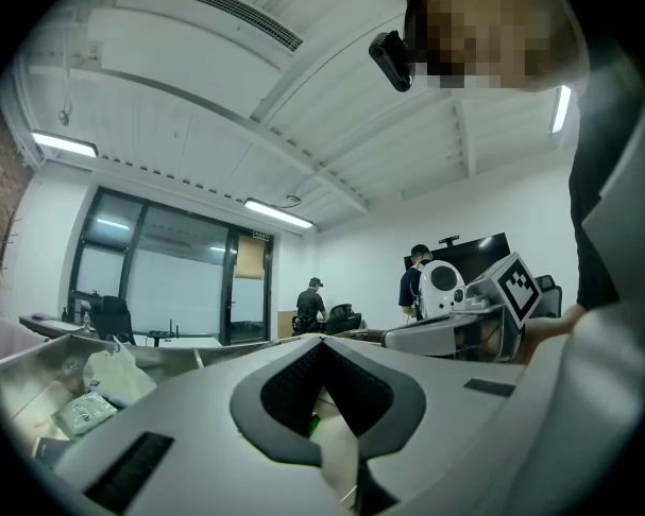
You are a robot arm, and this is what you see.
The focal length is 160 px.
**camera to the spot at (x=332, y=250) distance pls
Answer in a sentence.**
Seen from the camera, the spot at (x=332, y=250) lies at a depth of 3.45 meters.

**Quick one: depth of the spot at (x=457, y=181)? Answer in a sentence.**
Seen from the camera, the spot at (x=457, y=181) lies at a depth of 2.07 meters.

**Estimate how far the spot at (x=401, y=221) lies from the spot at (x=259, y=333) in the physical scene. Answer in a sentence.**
distance from the spot at (x=259, y=333) to the spot at (x=401, y=221) is roughly 3.33 meters

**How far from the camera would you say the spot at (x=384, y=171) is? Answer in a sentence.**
Along the camera's viewing axis, the spot at (x=384, y=171) is 2.16 meters out.

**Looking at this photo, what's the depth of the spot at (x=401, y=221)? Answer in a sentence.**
Seen from the camera, the spot at (x=401, y=221) lies at a depth of 2.56 meters.

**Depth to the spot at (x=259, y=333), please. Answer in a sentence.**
The distance from the camera to the spot at (x=259, y=333) is 2.82 meters.

